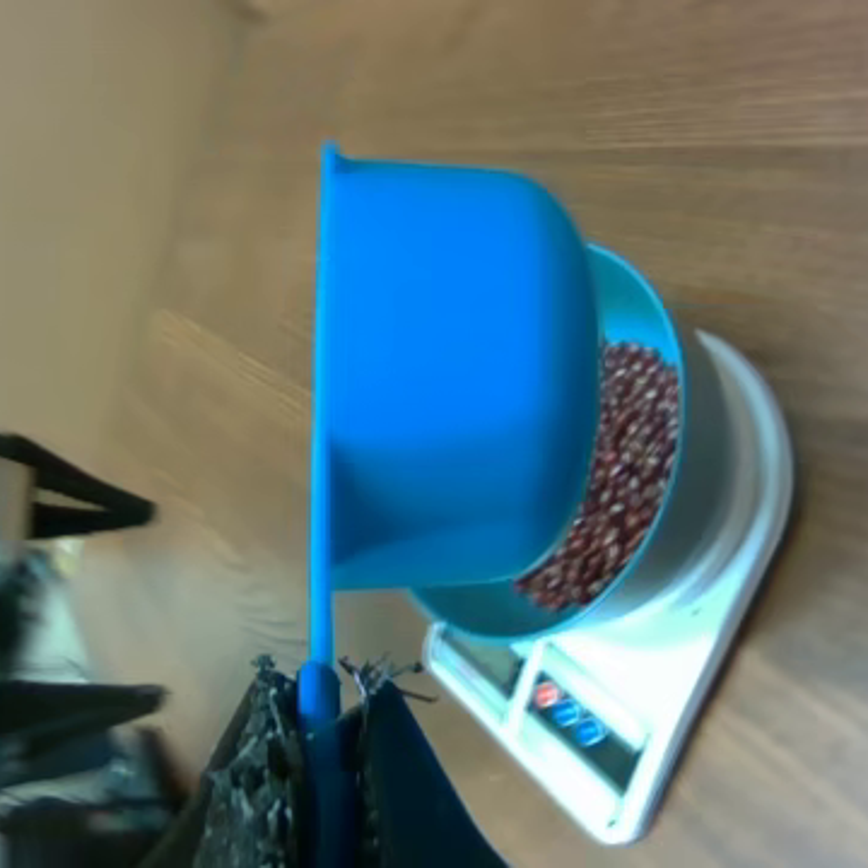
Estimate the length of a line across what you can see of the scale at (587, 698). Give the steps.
Actual size ≈ 19.5 cm
Edges: (515, 756), (793, 451)
Apparent size = √((793 − 515)² + (756 − 451)²) = 413 px
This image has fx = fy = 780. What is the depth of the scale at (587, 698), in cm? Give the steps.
Depth = focal length × actual size ÷ apparent size = 780 × 19.5 ÷ 413 = 36.8 cm
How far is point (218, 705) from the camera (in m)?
0.67
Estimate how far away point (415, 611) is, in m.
0.49
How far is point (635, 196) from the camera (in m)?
0.43
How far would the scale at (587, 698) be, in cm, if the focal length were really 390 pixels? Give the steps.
Depth = focal length × actual size ÷ apparent size = 390 × 19.5 ÷ 413 = 18.4 cm
